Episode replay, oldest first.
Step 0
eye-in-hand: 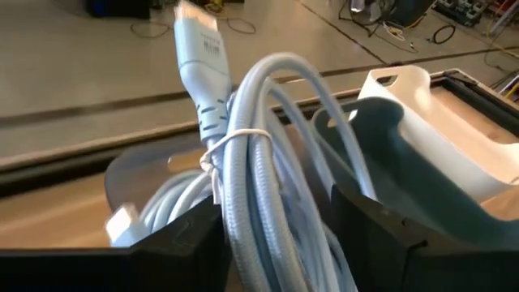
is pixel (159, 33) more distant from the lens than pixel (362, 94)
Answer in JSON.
{"result": true}
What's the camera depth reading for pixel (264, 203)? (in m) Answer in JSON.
{"result_m": 0.07}
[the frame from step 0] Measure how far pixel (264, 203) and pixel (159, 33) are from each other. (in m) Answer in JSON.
{"result_m": 2.45}
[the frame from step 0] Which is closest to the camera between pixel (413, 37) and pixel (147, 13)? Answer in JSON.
{"result": "pixel (147, 13)"}
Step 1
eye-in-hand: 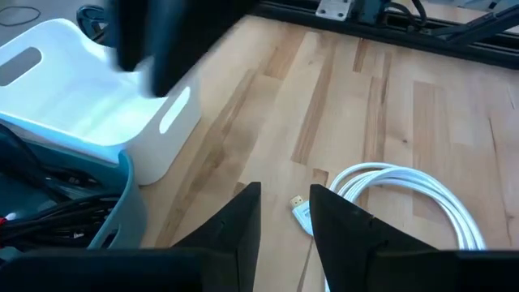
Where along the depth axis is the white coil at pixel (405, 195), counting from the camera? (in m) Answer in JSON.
{"result_m": 0.27}
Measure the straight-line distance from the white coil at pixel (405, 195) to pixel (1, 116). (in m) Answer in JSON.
{"result_m": 0.37}
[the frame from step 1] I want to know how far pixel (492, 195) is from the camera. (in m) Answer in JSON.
{"result_m": 0.27}
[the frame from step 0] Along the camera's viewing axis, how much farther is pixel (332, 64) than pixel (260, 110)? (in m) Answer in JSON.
{"result_m": 2.47}
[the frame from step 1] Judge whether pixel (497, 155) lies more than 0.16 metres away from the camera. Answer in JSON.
{"result": true}
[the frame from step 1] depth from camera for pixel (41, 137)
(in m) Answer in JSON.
{"result_m": 0.22}
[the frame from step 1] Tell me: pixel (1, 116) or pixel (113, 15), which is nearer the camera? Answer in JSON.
{"result": "pixel (113, 15)"}
